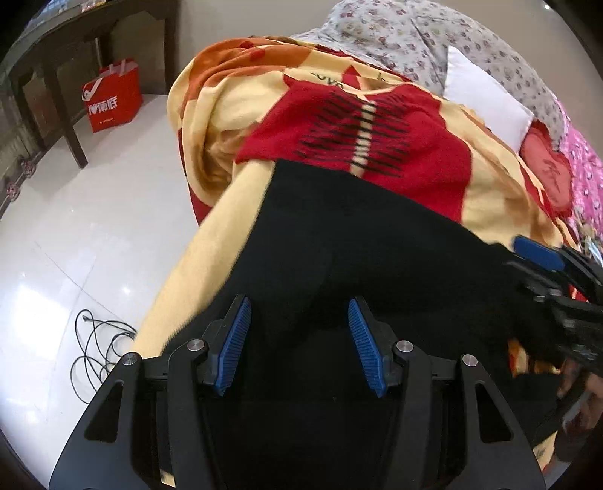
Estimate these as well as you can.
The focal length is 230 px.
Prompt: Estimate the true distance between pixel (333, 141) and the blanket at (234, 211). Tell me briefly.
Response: 115 millimeters

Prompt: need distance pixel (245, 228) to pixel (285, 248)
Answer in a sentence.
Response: It's about 38 millimeters.

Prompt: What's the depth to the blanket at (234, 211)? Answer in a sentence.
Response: I'd estimate 168 millimeters.

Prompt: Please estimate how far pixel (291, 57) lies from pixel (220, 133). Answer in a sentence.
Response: That's roughly 200 millimeters.

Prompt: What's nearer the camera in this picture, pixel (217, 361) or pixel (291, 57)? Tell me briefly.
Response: Pixel (217, 361), I think.

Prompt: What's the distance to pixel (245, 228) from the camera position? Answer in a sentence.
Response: It's roughly 163 millimeters from the lens.

